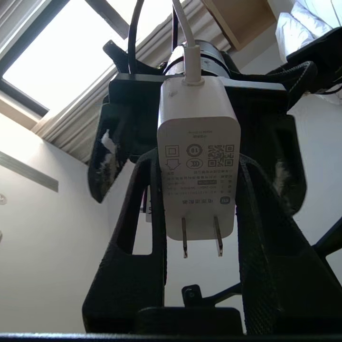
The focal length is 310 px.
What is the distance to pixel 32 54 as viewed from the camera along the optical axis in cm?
232.0

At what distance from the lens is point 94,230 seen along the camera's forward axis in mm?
2499

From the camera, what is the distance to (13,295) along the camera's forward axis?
1660 mm

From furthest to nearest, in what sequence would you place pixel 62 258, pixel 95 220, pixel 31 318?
1. pixel 95 220
2. pixel 62 258
3. pixel 31 318

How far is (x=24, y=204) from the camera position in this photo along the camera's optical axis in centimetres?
206.9

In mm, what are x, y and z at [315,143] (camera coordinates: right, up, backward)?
(943, 181, -1981)

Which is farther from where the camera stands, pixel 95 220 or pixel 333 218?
pixel 95 220

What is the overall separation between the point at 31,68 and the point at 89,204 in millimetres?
1186

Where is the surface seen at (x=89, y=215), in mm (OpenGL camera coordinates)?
(-681, -370, -2554)

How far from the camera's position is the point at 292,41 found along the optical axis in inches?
64.79

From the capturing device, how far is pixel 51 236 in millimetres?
2100

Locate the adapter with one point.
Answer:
[197, 157]

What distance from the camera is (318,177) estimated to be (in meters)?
1.884

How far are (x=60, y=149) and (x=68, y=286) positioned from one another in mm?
1251

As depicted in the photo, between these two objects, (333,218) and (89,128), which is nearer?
(333,218)

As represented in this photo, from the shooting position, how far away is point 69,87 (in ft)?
8.352

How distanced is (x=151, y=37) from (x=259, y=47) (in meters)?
0.839

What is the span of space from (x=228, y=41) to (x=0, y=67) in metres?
1.757
